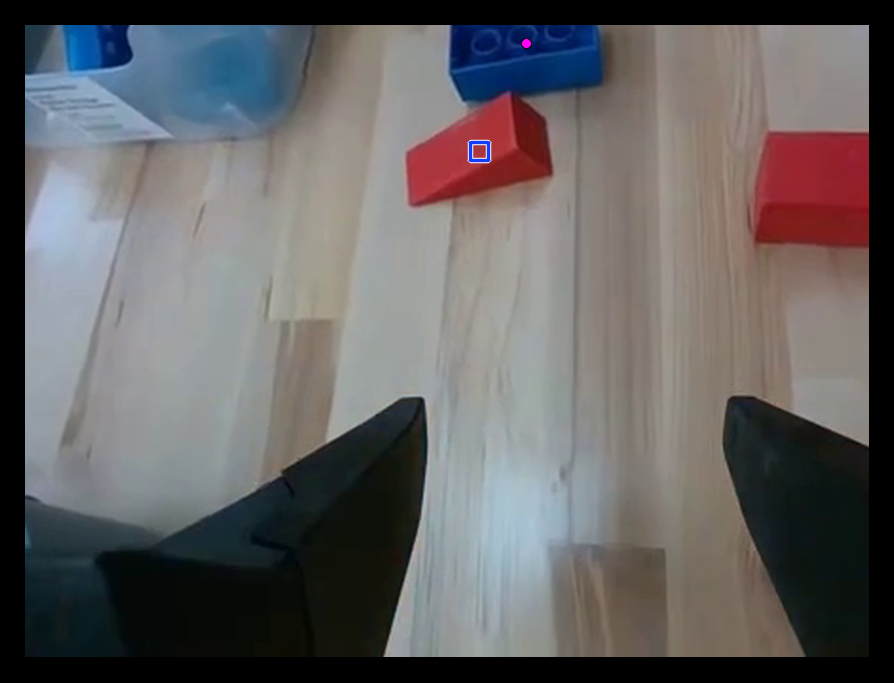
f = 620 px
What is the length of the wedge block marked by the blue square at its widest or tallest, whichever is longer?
0.064 m.

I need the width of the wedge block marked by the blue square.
0.033 m.

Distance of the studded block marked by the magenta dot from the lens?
0.258 m.

